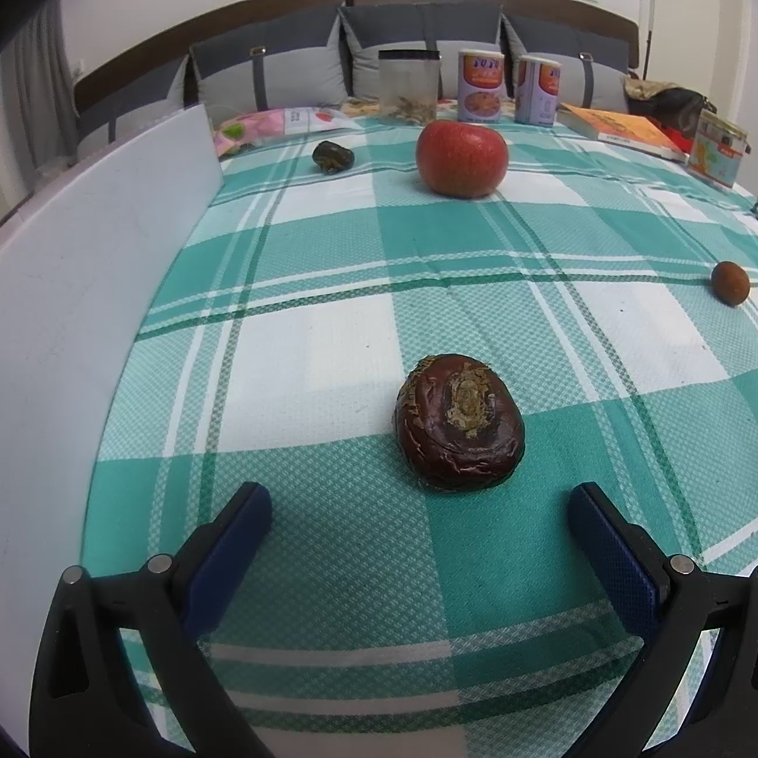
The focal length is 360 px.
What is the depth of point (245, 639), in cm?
8.1
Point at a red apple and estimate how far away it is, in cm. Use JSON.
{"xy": [460, 159], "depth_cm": 20.5}
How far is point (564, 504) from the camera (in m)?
0.107
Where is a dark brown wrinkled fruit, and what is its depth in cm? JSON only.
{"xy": [457, 417], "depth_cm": 10.3}
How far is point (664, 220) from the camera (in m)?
0.240
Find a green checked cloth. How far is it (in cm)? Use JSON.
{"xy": [396, 620], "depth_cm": 8.7}
